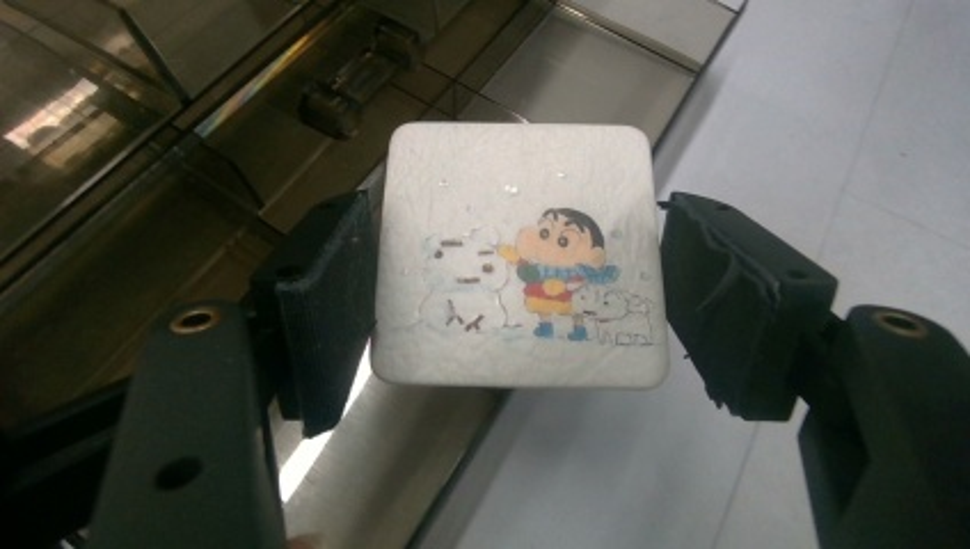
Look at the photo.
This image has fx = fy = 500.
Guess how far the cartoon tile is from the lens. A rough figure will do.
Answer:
9 centimeters.
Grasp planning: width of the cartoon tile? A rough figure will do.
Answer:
5 centimeters.
